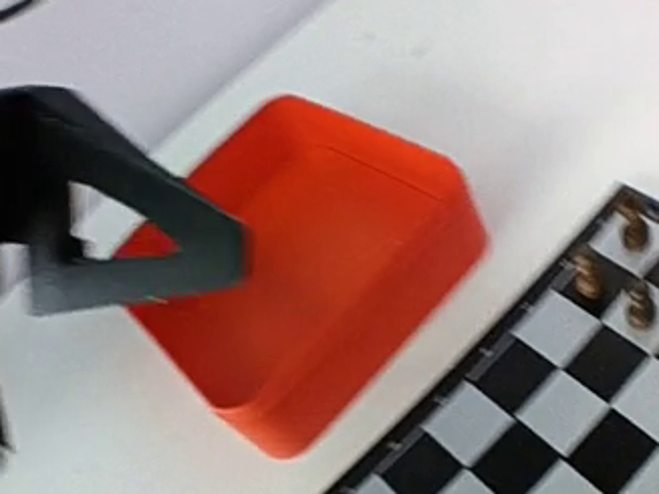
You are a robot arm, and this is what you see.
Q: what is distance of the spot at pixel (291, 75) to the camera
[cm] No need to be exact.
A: It's roughly 60 centimetres from the lens.
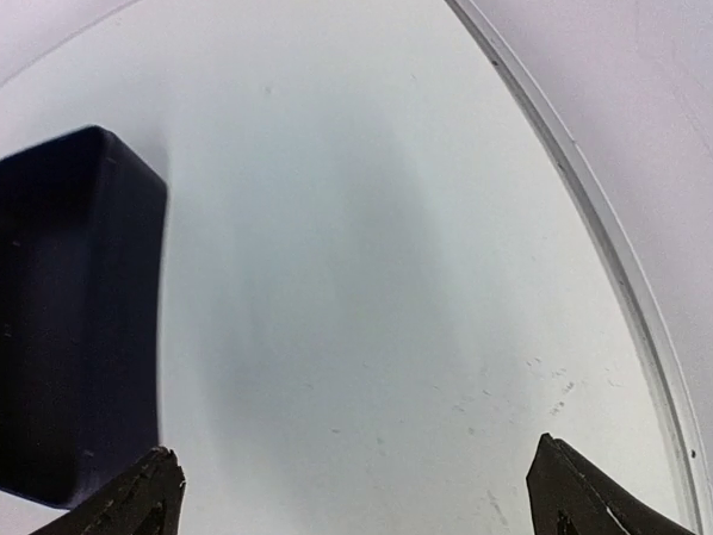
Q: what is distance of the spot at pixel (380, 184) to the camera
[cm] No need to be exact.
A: It's roughly 21 centimetres from the lens.
